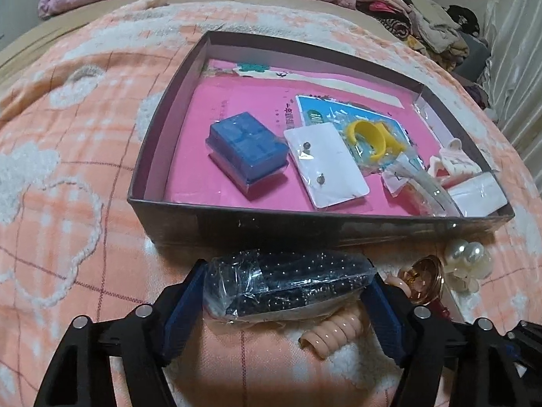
what is distance between the shallow box located at (168, 163) and the small blue box located at (248, 149)
Answer: Roughly 50 mm.
I'd like to know the width of the small blue box located at (248, 149).
Answer: Around 37 mm across.
Compute the depth of the shallow box located at (168, 163) in camera coordinates.
Answer: 131 mm or so.
